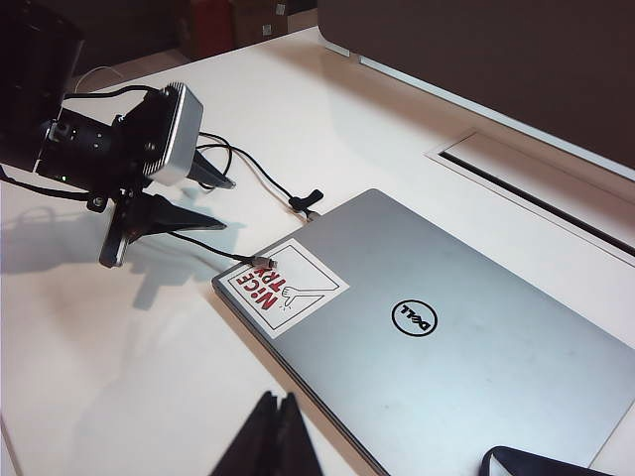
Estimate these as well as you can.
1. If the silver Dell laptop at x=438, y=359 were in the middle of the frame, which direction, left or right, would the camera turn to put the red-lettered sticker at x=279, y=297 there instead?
left
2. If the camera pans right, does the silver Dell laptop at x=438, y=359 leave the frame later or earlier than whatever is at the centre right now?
later
